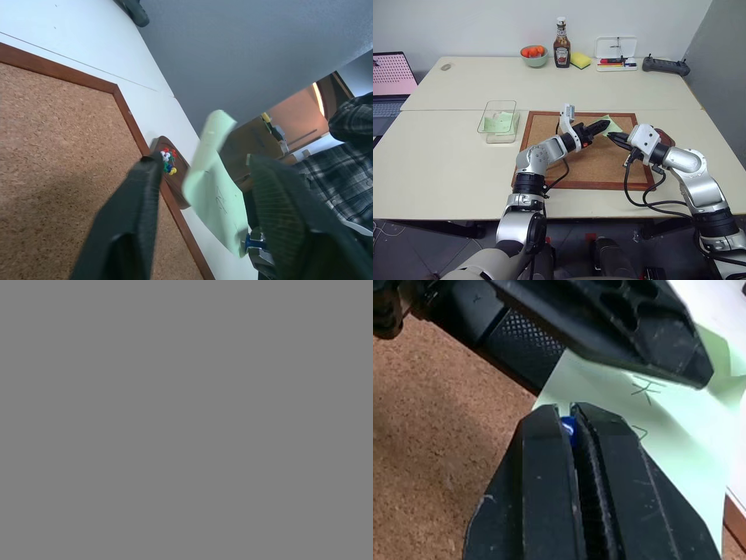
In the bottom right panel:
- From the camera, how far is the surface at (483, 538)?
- 64 mm.
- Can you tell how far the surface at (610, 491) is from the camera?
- 70 mm.
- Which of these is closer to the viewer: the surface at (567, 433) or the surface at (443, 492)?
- The surface at (567, 433).
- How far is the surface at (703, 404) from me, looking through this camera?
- 138 mm.
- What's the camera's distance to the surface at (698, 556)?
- 65 mm.
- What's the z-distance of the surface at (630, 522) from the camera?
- 66 mm.
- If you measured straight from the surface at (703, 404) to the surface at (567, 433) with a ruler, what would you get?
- 69 mm.
